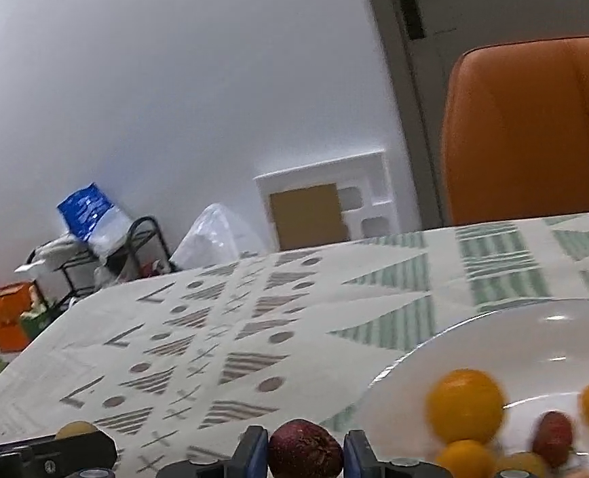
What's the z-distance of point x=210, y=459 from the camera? 10.4 in
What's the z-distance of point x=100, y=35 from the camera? 68.2 in
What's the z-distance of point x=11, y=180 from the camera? 82.8 in
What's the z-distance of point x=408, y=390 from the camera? 9.3 in
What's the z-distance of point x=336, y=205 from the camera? 68.0 in
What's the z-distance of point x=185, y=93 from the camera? 69.2 in
